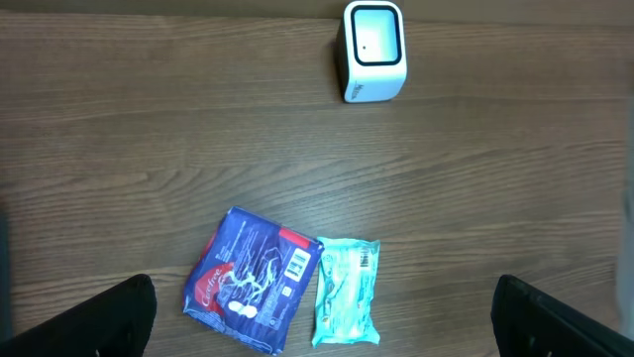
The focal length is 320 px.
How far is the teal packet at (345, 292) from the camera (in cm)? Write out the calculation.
Real span ~ 6.8 cm
Edge pixels: (317, 292), (373, 292)
Apparent span = 373 - 317 = 56 px
Distance = focal length * real span / apparent span = 320 * 6.8 / 56 = 38.9 cm
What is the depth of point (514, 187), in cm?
51.0
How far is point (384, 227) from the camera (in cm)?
45.1
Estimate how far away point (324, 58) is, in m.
0.517
